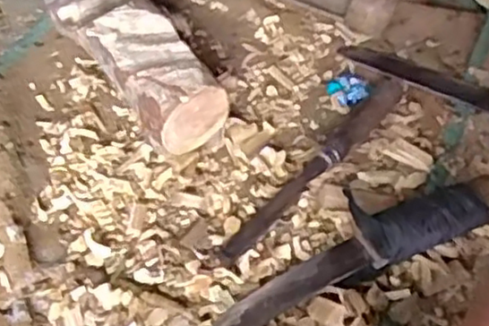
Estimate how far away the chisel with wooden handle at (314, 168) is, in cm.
59.7
